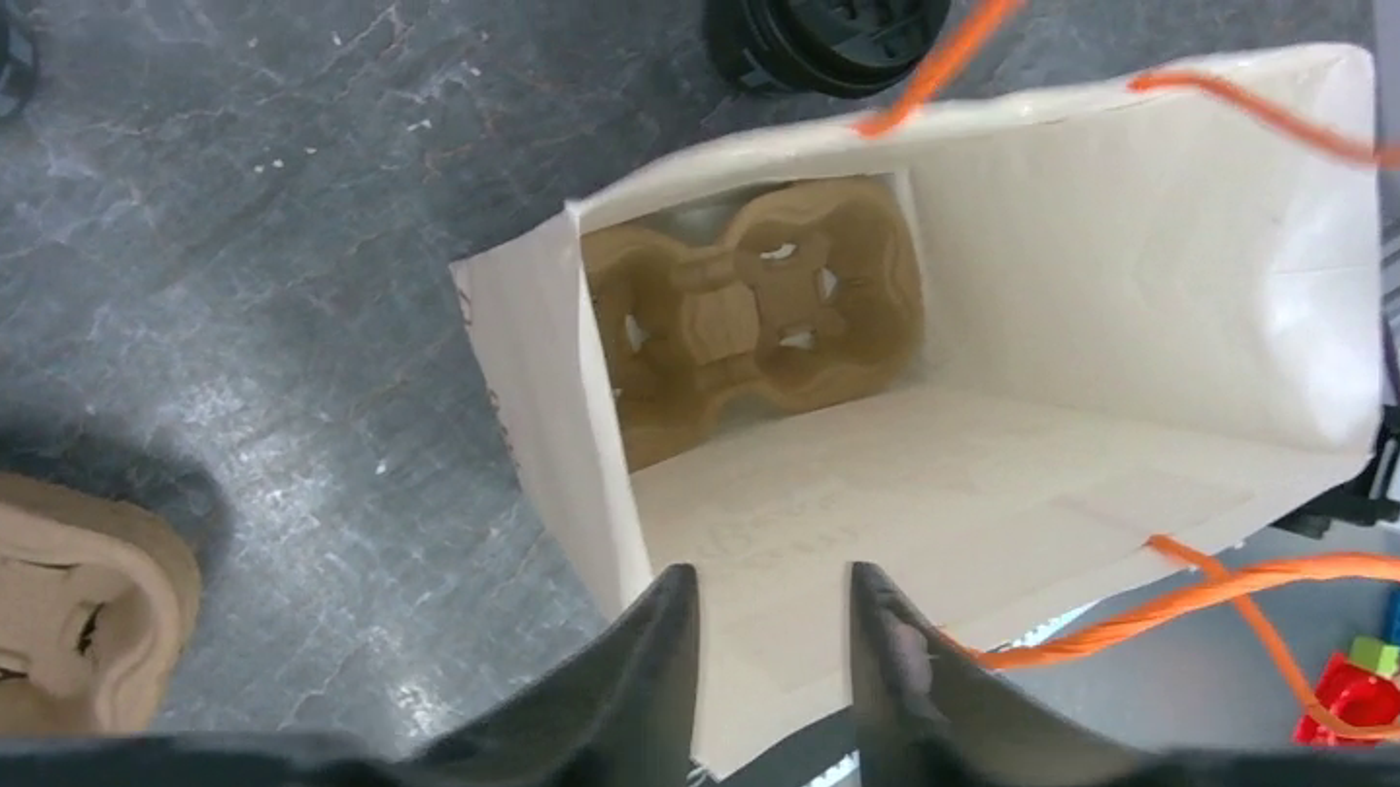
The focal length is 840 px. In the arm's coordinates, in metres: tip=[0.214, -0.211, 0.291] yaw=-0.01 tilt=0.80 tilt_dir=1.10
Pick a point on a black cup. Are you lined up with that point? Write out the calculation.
Black cup: pixel (794, 47)
Going straight down, the gripper lands at: (526, 412)
Error right in the picture ~ 0.093 m
Error up in the picture ~ 0.147 m
Picture right, in the arm's axes = (cos(yaw), sin(yaw)) = (cos(-0.01), sin(-0.01)) = (1.000, -0.010)
Picture up, in the arm's axes = (-sin(yaw), cos(yaw)) = (0.010, 1.000)
Move = error right * picture right + error up * picture up = 0.093 * (1.000, -0.010) + 0.147 * (0.010, 1.000) = (0.094, 0.146) m
Goal = tip + move = (0.214, -0.211) + (0.094, 0.146) = (0.308, -0.065) m
Distance to move = sqrt(0.094**2 + 0.146**2) = 0.174 m
Lined up (within 0.02 m)? 0.174 >= 0.02, so no
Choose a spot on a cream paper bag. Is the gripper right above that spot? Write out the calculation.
Cream paper bag: pixel (1136, 397)
Going straight down, the gripper lands at: (526, 412)
Error right in the picture ~ 0.193 m
Error up in the picture ~ 0.015 m
Picture right, in the arm's axes = (cos(yaw), sin(yaw)) = (cos(-0.01), sin(-0.01)) = (1.000, -0.010)
Picture up, in the arm's axes = (-sin(yaw), cos(yaw)) = (0.010, 1.000)
Move = error right * picture right + error up * picture up = 0.193 * (1.000, -0.010) + 0.015 * (0.010, 1.000) = (0.193, 0.013) m
Goal = tip + move = (0.214, -0.211) + (0.193, 0.013) = (0.407, -0.198) m
Distance to move = sqrt(0.193**2 + 0.013**2) = 0.193 m
Lined up (within 0.02 m)? 0.193 >= 0.02, so no
